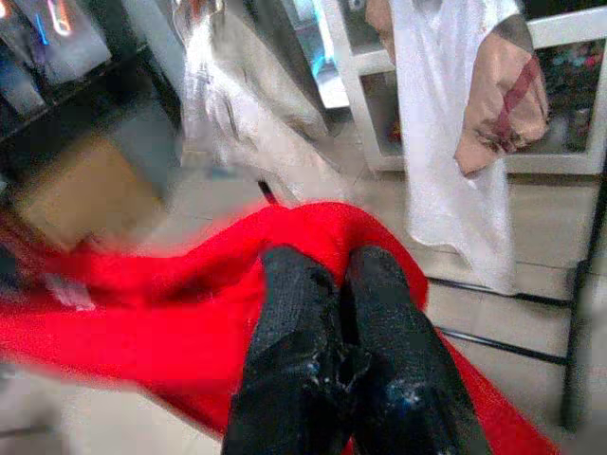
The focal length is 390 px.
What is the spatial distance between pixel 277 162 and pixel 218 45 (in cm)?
21.5

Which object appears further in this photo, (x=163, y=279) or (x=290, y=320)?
(x=163, y=279)

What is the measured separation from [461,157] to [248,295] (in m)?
0.433

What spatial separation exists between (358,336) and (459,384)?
17 mm

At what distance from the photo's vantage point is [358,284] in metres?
0.075

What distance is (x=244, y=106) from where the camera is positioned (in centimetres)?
61.6

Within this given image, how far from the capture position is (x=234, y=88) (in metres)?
0.606

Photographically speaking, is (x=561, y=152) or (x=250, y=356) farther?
(x=561, y=152)

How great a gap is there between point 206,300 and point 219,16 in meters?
0.650

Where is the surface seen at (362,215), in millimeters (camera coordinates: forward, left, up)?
(101, -16, 2)

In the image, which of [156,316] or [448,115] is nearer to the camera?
[156,316]

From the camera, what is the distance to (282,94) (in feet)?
2.510

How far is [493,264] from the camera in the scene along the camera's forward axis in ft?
2.135

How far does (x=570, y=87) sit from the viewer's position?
0.883 meters

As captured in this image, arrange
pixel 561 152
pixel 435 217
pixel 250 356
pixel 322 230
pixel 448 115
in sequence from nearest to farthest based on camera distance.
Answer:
pixel 250 356
pixel 322 230
pixel 448 115
pixel 435 217
pixel 561 152

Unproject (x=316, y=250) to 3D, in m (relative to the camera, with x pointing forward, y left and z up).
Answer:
(0.083, -0.003, -0.006)

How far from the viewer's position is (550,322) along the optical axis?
835 mm

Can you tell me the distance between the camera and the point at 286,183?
0.712 metres

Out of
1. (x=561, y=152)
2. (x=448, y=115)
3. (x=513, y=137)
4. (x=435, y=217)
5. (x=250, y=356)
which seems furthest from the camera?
(x=561, y=152)

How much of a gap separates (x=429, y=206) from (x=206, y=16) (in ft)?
1.702

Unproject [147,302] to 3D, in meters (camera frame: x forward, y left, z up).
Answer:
(0.142, 0.058, -0.030)

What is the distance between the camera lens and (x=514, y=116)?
38.9 cm

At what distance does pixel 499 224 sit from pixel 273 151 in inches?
15.03
